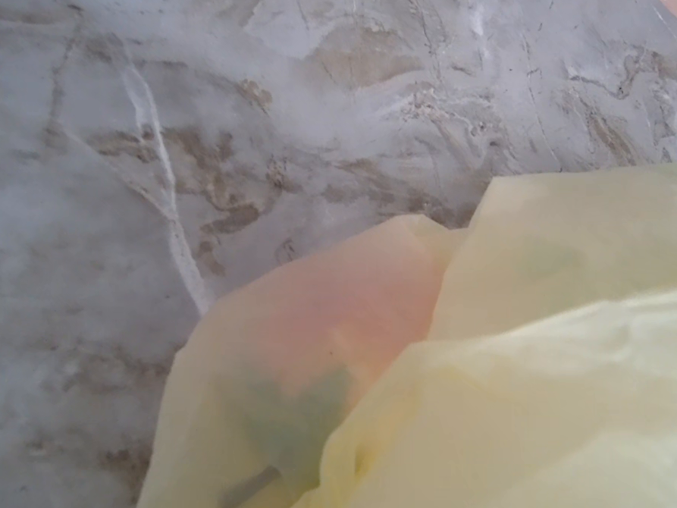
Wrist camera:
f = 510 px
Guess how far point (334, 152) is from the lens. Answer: 19.5 cm.
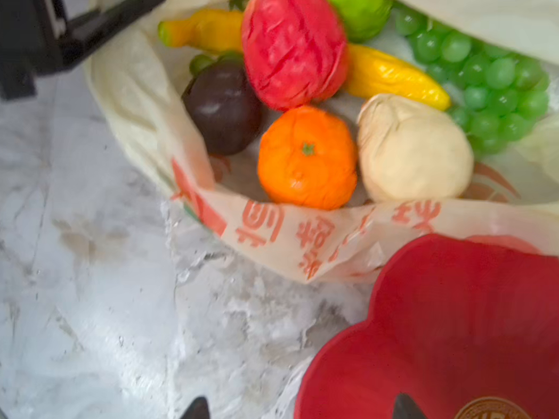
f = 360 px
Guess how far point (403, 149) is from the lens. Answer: 20.6 cm.
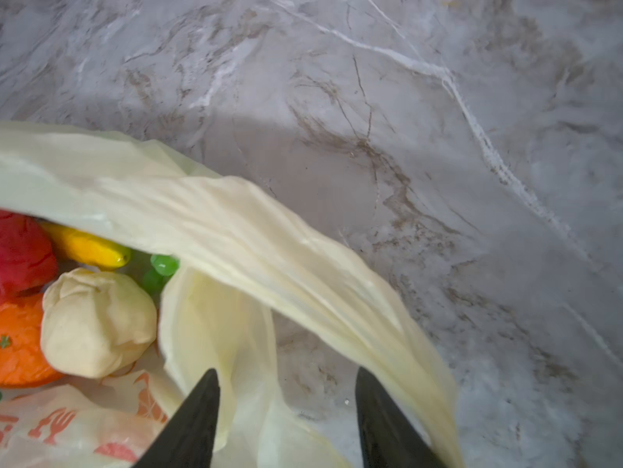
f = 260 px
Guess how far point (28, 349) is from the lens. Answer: 17.5 cm.
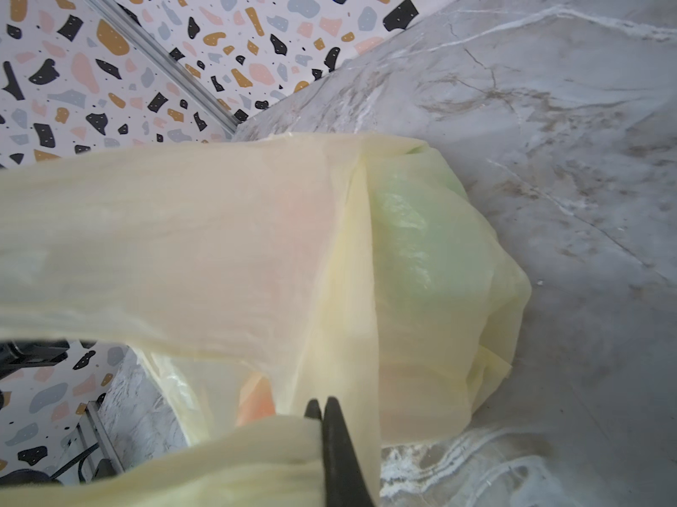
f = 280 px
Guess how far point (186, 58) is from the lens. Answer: 66.4 cm.
